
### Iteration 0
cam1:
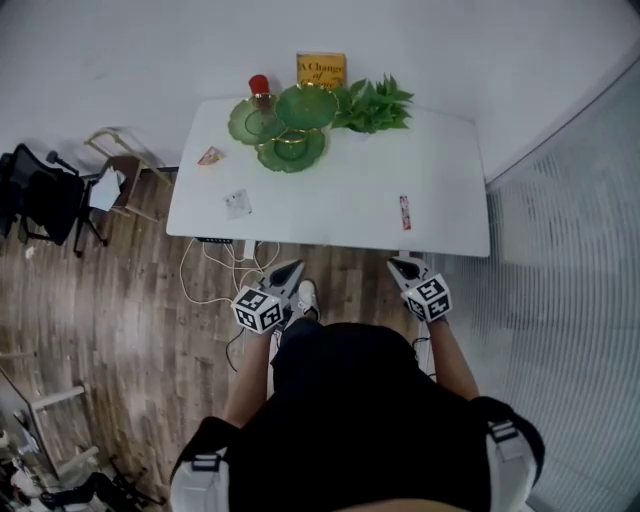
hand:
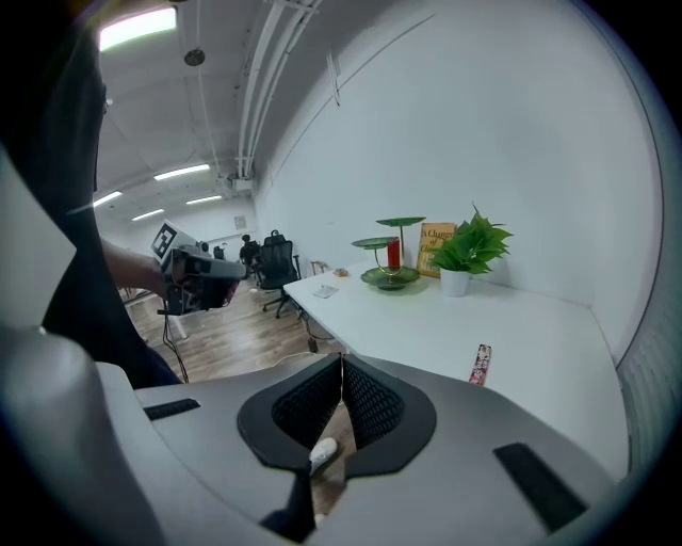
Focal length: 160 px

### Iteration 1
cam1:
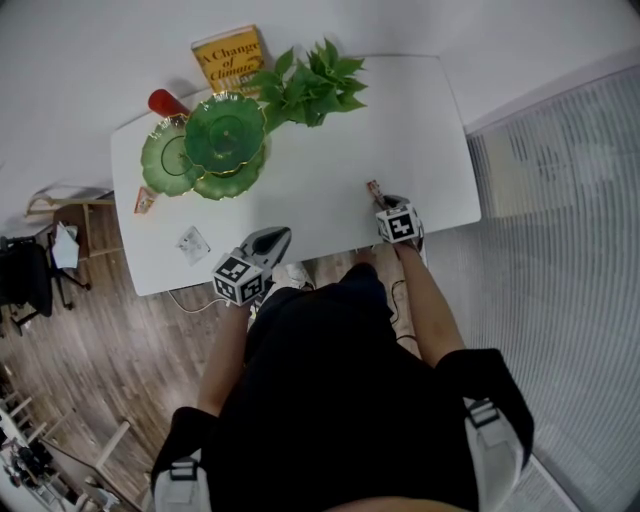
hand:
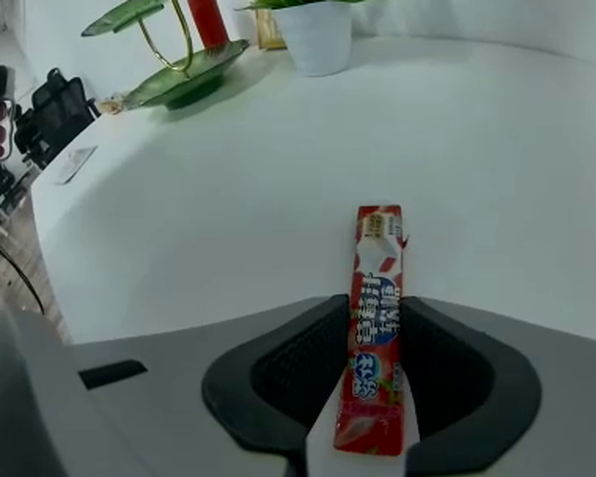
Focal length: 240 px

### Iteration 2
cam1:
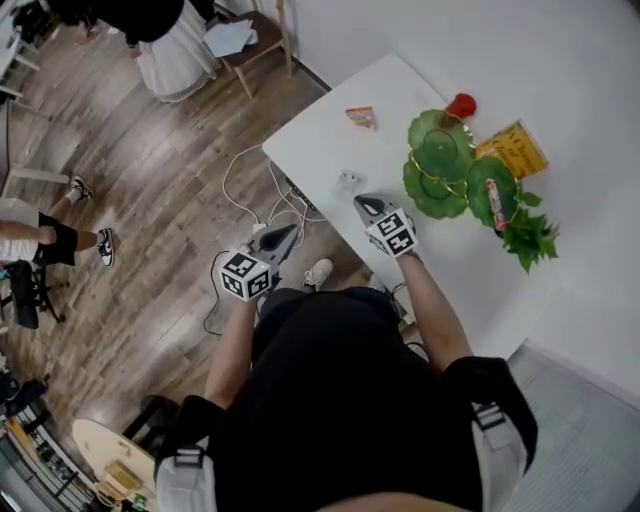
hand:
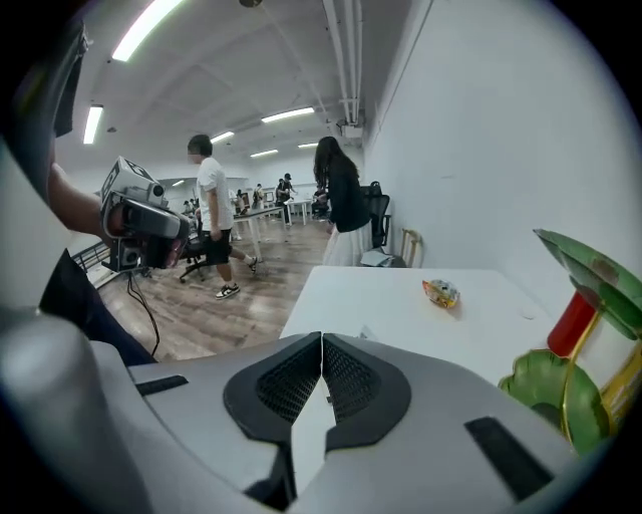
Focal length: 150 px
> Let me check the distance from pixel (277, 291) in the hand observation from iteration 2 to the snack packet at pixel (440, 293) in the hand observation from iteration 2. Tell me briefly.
Best guess: 155.9 cm.
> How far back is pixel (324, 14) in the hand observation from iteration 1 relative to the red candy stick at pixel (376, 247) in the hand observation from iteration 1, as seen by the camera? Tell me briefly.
Around 8.0 cm deeper.
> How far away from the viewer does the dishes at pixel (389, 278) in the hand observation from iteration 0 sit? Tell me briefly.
Maybe 68.5 cm.
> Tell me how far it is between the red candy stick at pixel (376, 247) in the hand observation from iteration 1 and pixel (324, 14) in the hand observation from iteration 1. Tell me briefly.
26.9 cm
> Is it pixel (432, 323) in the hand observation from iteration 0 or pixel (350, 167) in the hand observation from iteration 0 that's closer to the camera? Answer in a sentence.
Pixel (432, 323) in the hand observation from iteration 0 sits closer.
